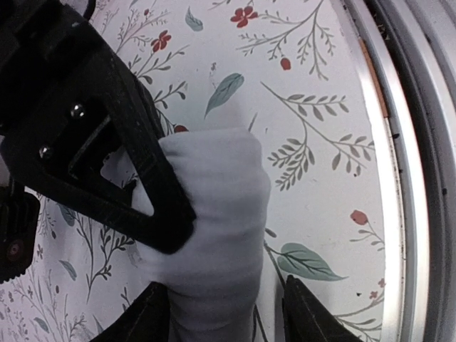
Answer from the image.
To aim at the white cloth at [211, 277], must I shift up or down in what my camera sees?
Up
